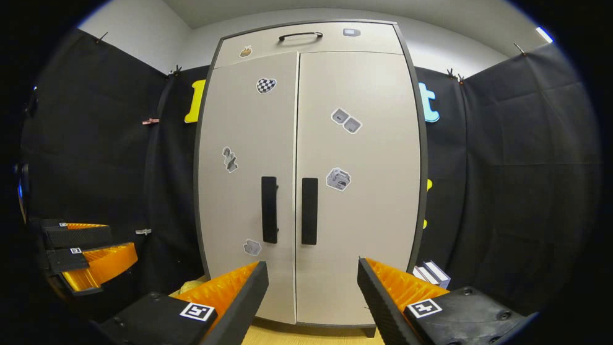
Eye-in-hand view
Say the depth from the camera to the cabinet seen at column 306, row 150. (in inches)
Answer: About 15.3 in.
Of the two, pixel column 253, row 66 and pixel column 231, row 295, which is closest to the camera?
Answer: Pixel column 231, row 295.
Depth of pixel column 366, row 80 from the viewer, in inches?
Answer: About 14.6 in.
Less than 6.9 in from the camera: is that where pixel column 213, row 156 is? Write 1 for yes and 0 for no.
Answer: 0
